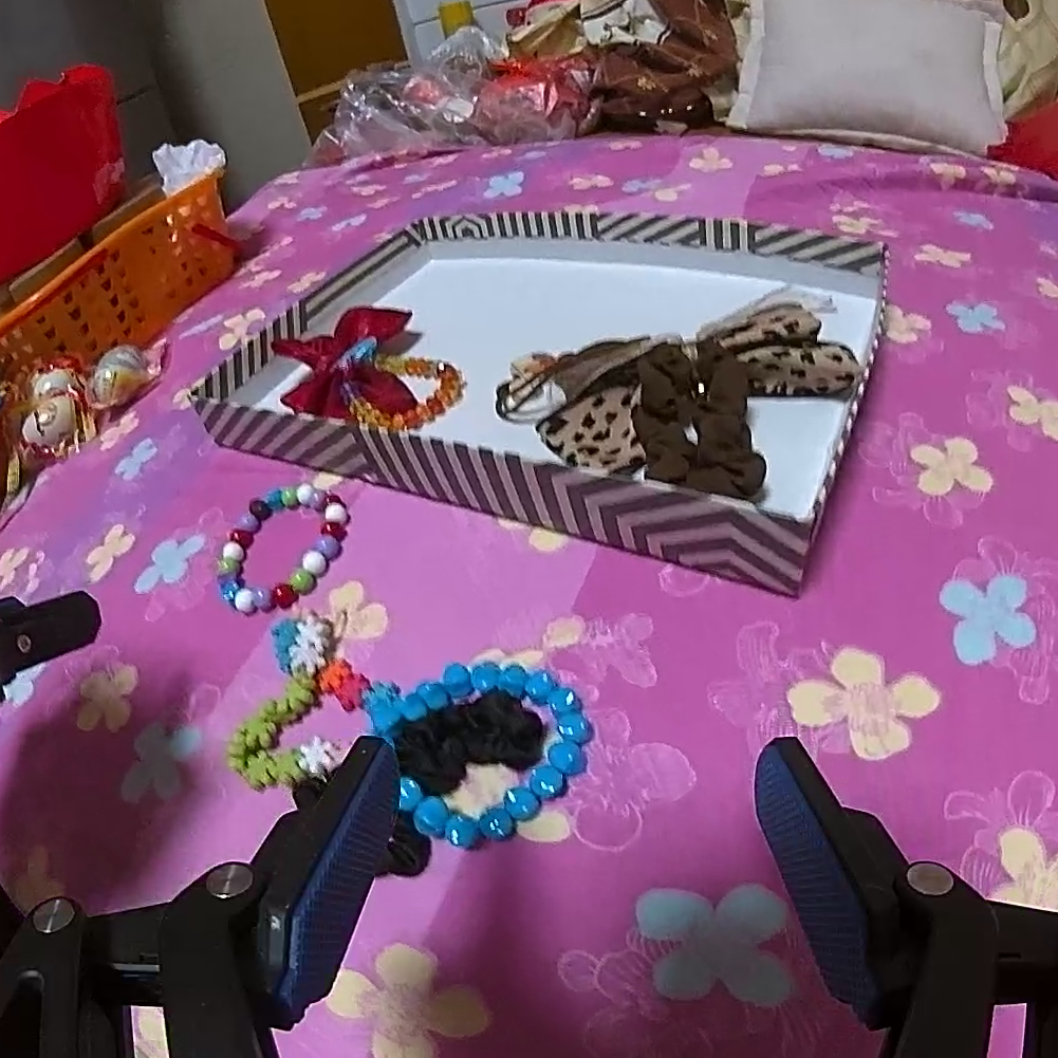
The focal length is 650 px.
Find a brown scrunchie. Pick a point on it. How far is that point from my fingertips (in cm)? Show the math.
Where the fingertips would meet: at (572, 763), depth: about 12.9 cm
Brown scrunchie: at (687, 396), depth: about 24.6 cm
Ahead = object depth - fingertip depth = 24.6 - 12.9 = 11.7 cm
Right of the fingertips: about 4.6 cm
Down from the fingertips: about -11.0 cm
Straight-line distance = sqrt(ahead^2 + right^2 + down^2) = sqrt(11.7^2 + 4.6^2 + (-11.0)^2) = 16.7 cm
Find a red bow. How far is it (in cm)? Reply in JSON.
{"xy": [340, 358], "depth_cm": 32.0}
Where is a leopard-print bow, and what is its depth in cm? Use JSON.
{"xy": [588, 402], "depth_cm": 27.1}
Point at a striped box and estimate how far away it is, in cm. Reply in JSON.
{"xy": [717, 535], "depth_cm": 19.9}
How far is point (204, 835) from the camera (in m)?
0.18
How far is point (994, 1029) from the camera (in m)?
0.11
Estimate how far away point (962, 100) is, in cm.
58.8
